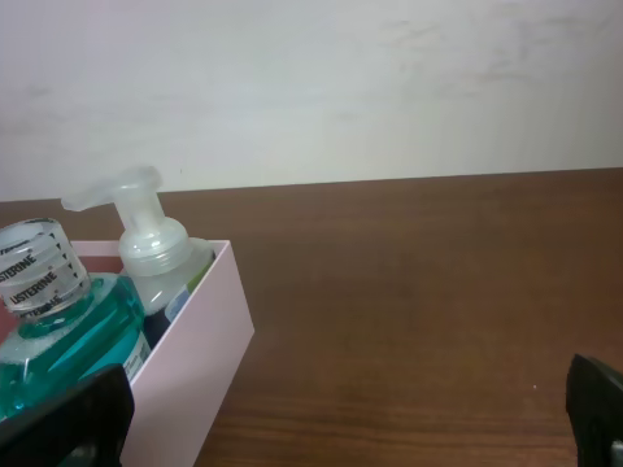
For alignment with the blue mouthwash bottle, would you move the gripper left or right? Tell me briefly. I'm going with left.
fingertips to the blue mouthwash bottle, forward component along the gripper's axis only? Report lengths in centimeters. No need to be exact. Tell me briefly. 8 cm more.
